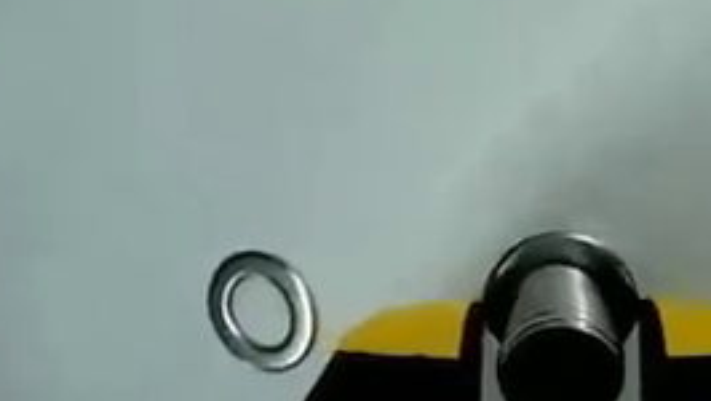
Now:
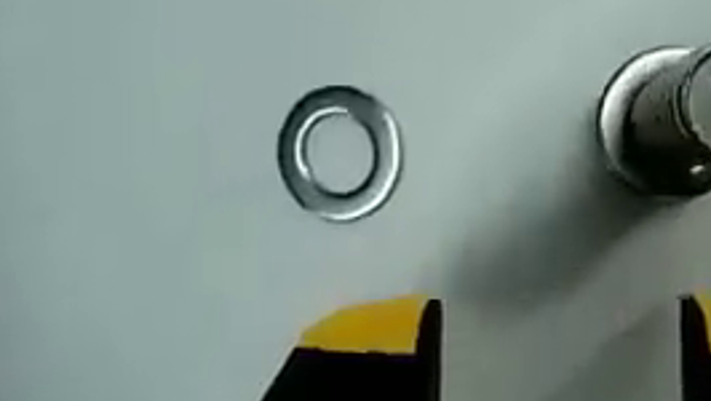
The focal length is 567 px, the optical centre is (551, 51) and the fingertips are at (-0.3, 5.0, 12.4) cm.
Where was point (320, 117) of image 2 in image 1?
[239, 278]
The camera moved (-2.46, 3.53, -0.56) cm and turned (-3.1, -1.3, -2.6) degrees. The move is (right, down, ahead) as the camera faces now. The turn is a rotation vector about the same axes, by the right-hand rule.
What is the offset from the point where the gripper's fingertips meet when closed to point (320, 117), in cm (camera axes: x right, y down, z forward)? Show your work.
Same point in image 1: (239, 278)
Lens distortion: too large to triangulate
Estimated depth ≈ 14.8 cm
Right of the camera ≈ -6.4 cm
Down from the camera ≈ 1.8 cm
From the fingertips = (right, down, depth) - fingertips = (-6.4, 1.8, 14.8) - (-0.3, 5.0, 12.4) = (-6.1, -3.2, 2.4) cm
Between the fingers? no
